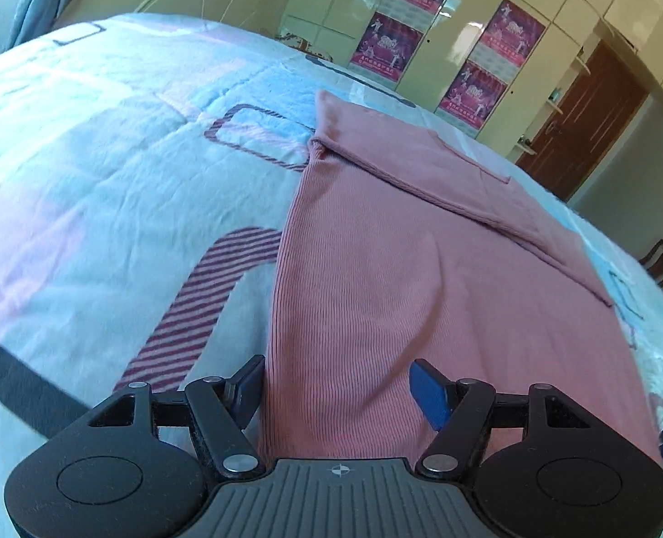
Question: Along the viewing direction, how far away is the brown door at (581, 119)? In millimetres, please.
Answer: It's about 2388 mm away.

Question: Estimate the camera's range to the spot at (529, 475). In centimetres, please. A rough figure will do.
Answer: It's roughly 5 cm from the lens.

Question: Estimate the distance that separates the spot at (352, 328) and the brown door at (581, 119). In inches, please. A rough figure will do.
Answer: About 140 in, straight-line.

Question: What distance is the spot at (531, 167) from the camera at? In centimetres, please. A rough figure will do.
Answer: 283 cm, roughly.

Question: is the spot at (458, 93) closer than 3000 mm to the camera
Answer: yep

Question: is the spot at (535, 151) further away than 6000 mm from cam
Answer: nope

